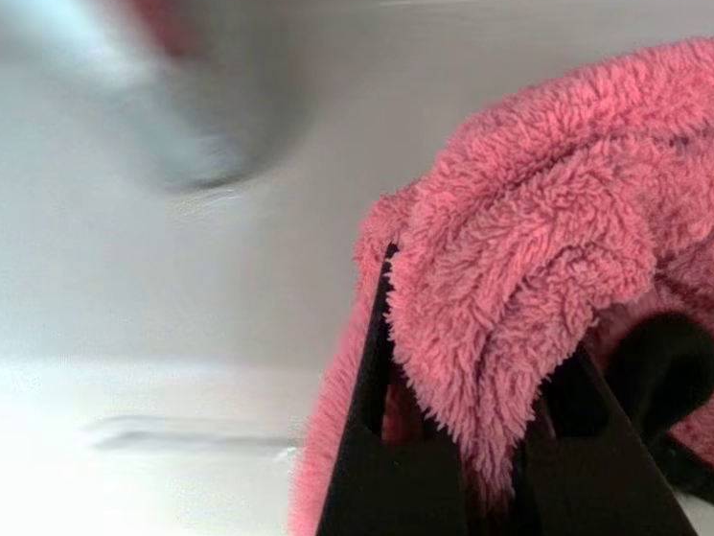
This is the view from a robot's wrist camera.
(1) If I'm looking through this camera, how far away is the spot at 315,42 in meters? Round it.
Solution: 0.18
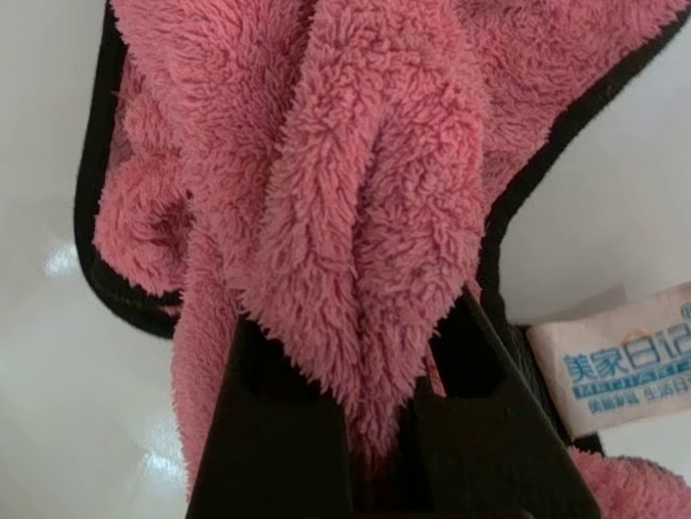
(2) If I'm looking through this camera, how far away is the spot at 109,68 in meters? Round it.
Solution: 0.16
